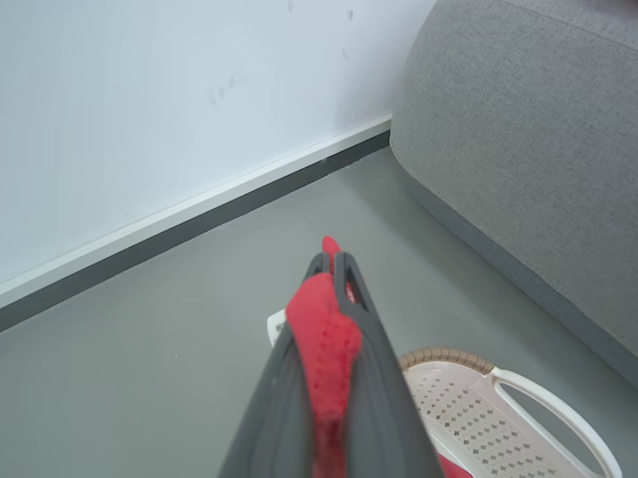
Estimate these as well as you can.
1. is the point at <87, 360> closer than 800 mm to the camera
Yes.
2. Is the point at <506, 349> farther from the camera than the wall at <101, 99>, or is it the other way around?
point at <506, 349>
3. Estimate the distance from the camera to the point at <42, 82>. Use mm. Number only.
289
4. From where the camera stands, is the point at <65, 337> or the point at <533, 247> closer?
point at <533, 247>
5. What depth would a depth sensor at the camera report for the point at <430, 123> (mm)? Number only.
382
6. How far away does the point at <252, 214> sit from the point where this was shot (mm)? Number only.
530
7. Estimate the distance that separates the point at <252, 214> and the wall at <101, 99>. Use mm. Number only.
253
